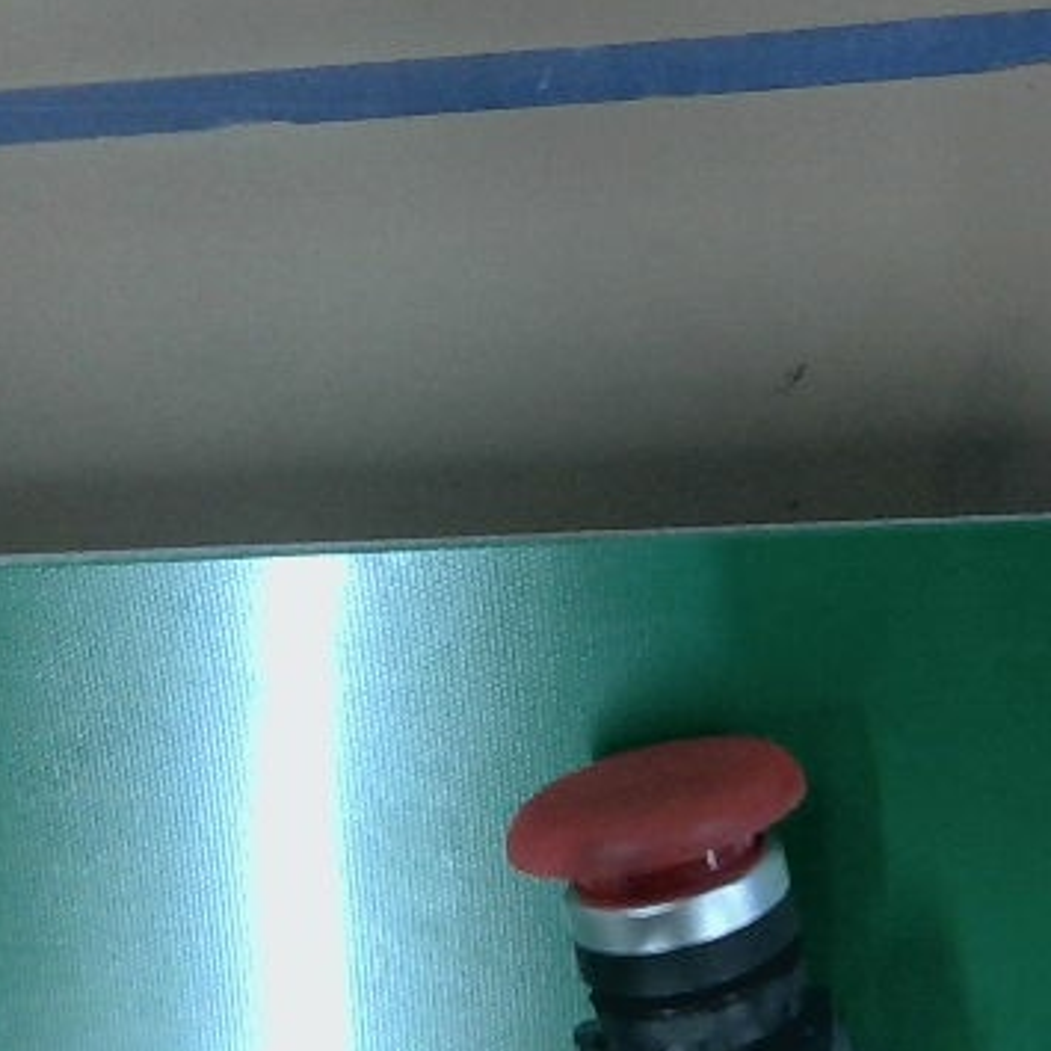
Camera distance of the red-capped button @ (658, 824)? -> 17.6 centimetres
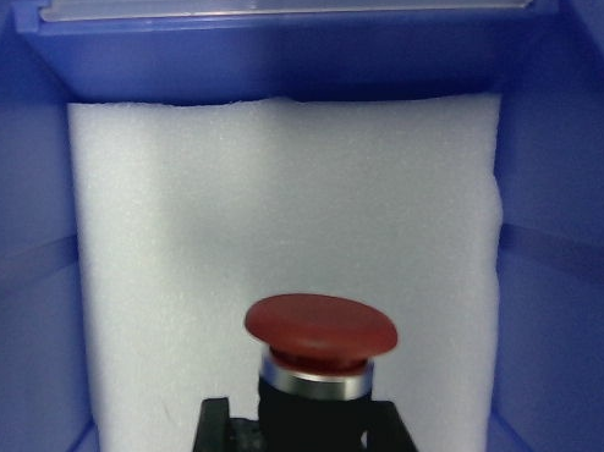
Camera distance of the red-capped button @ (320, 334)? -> 12.8 centimetres
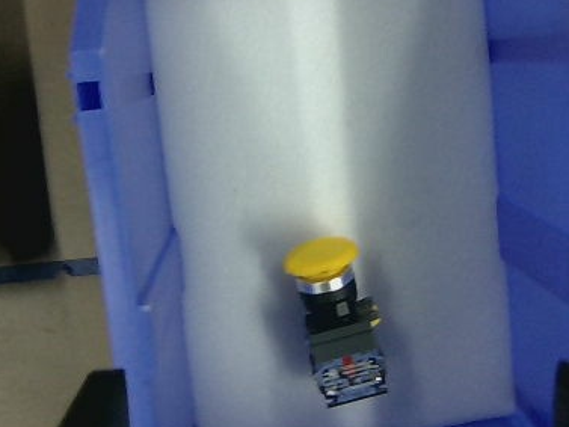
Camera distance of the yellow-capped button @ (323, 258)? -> 35.1 centimetres
